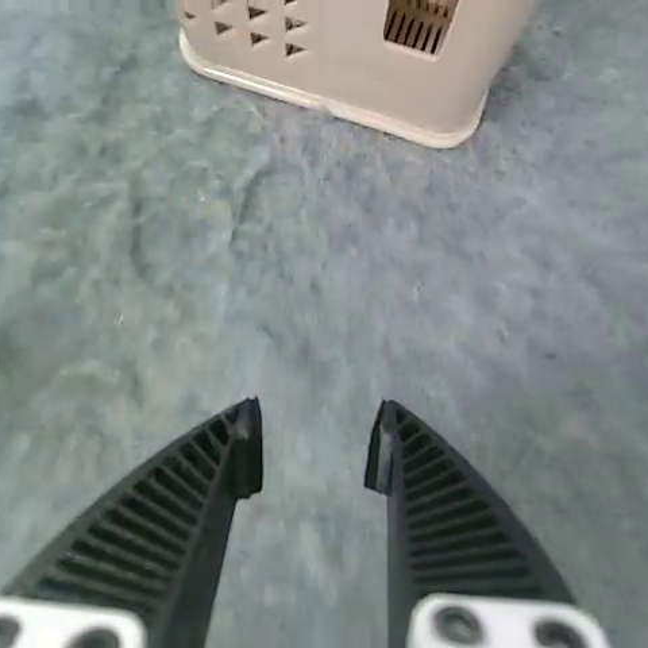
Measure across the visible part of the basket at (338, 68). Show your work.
Physical size ≈ 12.9 cm
Opposite edges: (197, 74), (496, 74)
Size in the image = 496 - 197 = 299 px
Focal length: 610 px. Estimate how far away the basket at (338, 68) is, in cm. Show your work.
Depth = focal length · physical size / size in the image = 610 · 12.9 / 299 = 26.3 cm
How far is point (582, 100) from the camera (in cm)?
27.5
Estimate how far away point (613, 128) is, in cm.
27.2
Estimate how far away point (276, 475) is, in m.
0.240
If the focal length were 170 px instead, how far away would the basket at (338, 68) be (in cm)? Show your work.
Depth = focal length · physical size / size in the image = 170 · 12.9 / 299 = 7.3 cm
